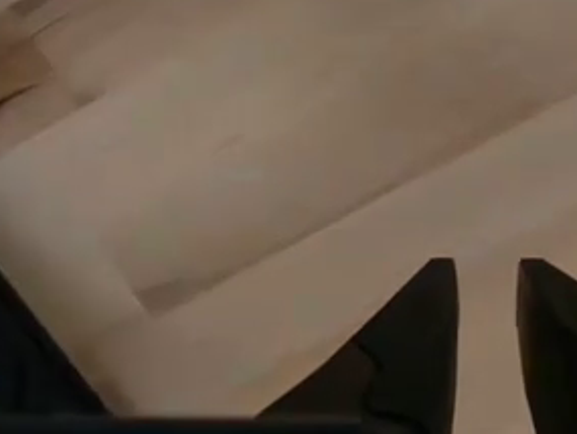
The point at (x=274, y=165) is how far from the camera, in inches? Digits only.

11.1

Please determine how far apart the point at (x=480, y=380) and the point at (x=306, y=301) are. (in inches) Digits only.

3.5

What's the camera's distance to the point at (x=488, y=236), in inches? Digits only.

11.0

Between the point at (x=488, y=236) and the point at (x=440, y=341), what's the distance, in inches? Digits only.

8.5

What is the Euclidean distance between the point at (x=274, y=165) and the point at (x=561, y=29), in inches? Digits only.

5.2

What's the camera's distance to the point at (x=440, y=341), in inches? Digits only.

2.9

